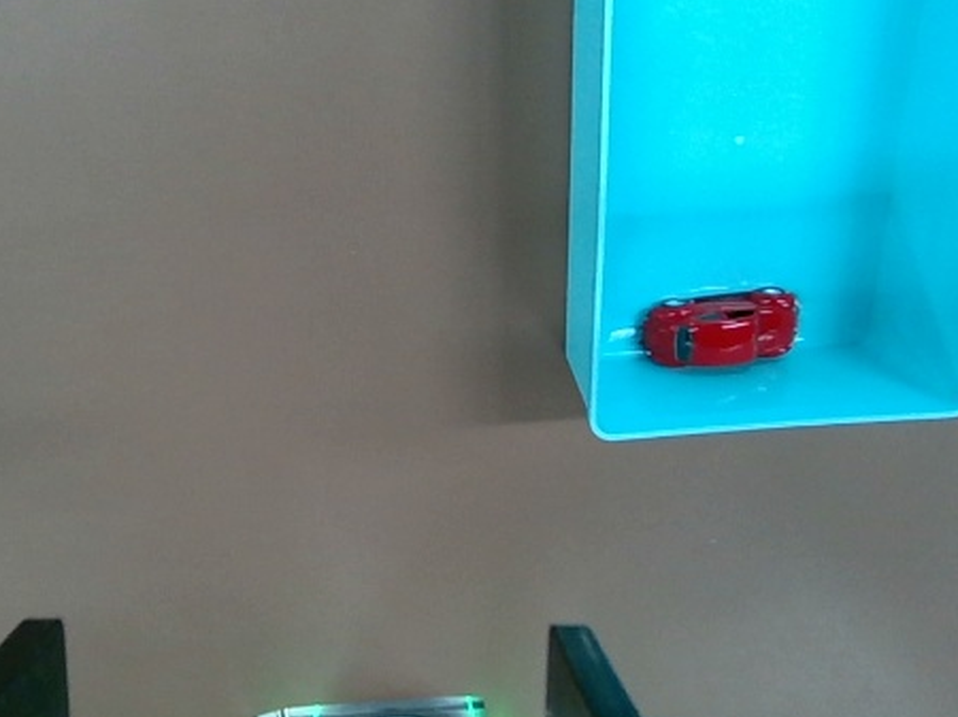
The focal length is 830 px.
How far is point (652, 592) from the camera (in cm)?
67.9
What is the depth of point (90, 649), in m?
0.688
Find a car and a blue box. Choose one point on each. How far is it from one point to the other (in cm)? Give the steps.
Car: at (714, 330), depth ≈ 56.4 cm
Blue box: at (810, 105), depth ≈ 54.1 cm
Offset in the image plane ≈ 15.9 cm
Depth offset = 56.4 − 54.1 = 2.3 cm
Distance = √(offset in the image plane² + depth offset²) = √(15.9² + 2.3²) = 16.1 cm
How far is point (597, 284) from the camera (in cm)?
48.7
